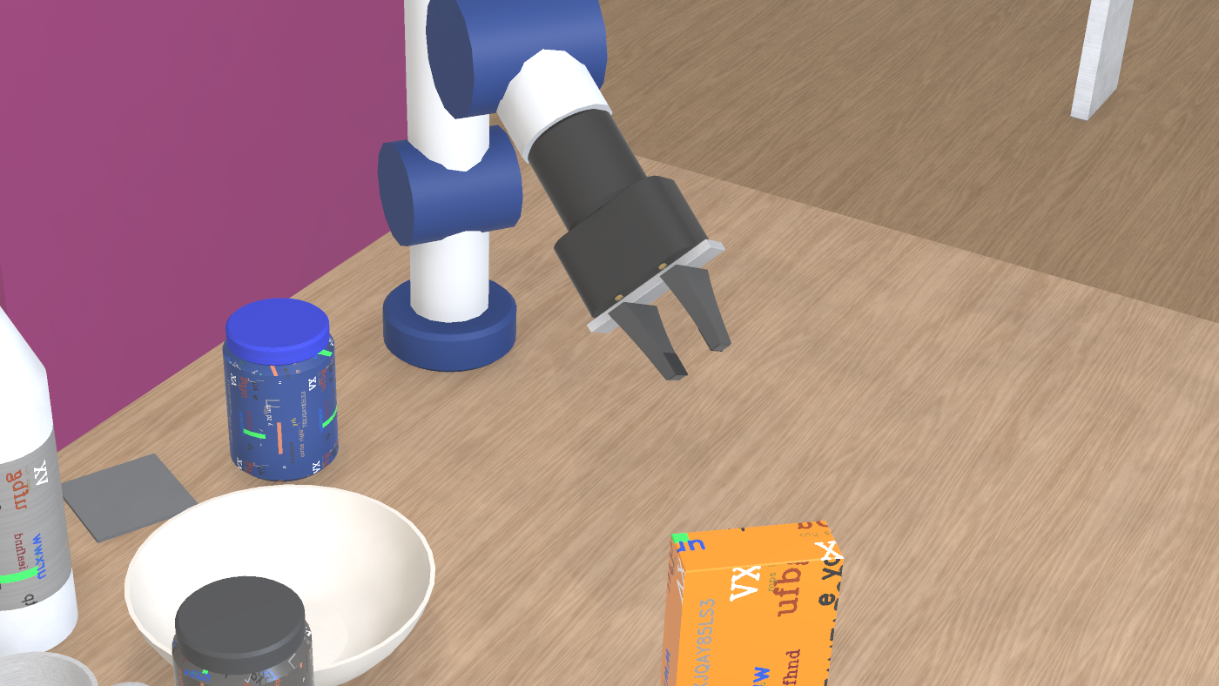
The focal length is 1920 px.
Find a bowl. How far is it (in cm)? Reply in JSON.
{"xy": [303, 548], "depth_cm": 129.9}
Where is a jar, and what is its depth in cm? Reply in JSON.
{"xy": [242, 635], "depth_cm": 104.3}
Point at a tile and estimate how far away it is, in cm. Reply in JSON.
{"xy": [126, 497], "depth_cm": 137.0}
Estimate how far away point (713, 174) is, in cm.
367.2
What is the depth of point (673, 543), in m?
1.095
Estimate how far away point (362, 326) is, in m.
1.589
